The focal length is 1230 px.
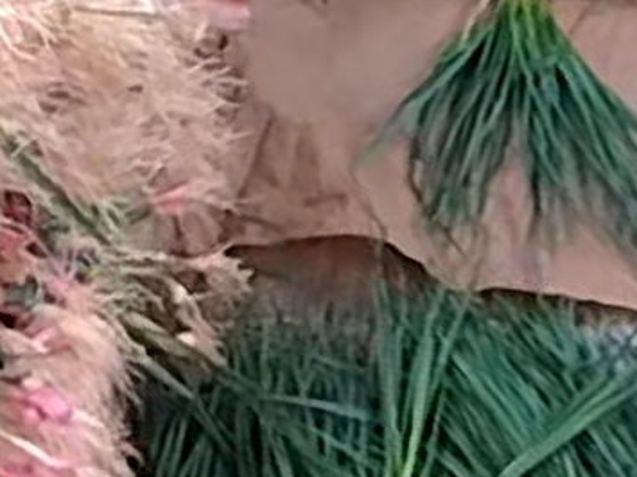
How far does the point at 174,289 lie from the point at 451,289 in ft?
1.369

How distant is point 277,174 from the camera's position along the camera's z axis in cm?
141.8

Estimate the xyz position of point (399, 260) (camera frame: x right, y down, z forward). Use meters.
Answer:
(0.086, 0.023, 1.348)

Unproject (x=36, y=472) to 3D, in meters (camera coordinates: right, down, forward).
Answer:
(-0.172, 0.143, 0.752)

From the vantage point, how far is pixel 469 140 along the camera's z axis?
1.500 meters

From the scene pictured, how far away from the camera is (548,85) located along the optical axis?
1.590 m

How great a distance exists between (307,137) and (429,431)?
454 millimetres

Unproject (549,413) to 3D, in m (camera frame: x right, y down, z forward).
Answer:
(0.206, 0.156, 1.137)

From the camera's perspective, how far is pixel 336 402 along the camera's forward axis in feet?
3.675

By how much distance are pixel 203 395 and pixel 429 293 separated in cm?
31.2

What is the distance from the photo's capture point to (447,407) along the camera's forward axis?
111.4 cm

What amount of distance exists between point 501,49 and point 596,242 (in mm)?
339

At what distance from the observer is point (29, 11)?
70.6 centimetres

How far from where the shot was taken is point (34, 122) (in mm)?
744

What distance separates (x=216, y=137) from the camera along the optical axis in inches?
39.83

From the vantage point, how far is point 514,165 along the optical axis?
1483 millimetres
